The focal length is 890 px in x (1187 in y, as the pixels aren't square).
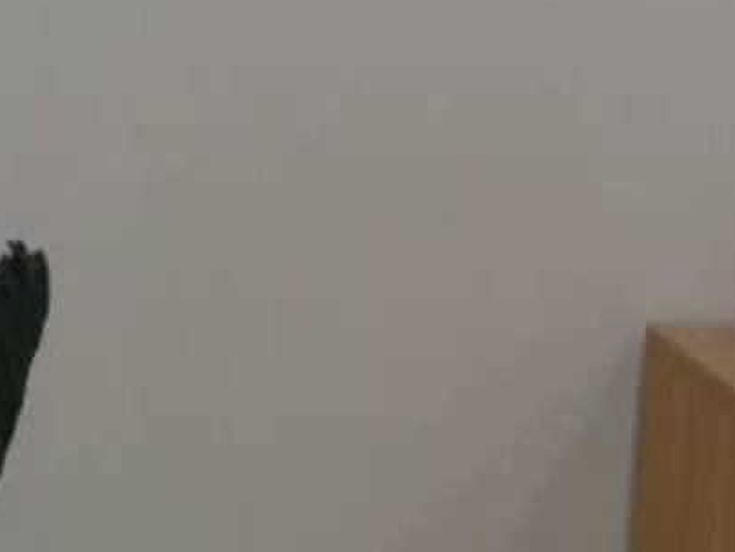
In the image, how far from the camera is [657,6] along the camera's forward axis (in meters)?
0.72

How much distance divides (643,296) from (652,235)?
39 millimetres

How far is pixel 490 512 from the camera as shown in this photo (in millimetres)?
779

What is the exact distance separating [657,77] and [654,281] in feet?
0.41

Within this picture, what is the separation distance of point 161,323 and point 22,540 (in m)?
0.20

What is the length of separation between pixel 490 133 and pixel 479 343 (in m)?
0.13

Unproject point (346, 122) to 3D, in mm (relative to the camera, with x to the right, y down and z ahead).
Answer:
(-18, -96, 739)

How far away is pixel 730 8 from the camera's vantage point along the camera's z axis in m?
0.72

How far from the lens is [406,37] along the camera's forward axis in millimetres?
728

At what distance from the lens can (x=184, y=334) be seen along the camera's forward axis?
2.514ft

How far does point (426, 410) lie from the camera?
76.9 cm

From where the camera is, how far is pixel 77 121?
745mm

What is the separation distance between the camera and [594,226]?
0.74 m

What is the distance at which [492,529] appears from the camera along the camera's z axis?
2.564 ft

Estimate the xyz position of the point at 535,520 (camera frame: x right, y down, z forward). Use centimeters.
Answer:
(14.7, 16.0, 77.9)

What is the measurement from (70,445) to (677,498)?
20.09 inches

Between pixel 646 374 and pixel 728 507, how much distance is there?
18.0 cm

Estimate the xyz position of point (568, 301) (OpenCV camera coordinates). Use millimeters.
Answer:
(169, 16, 752)
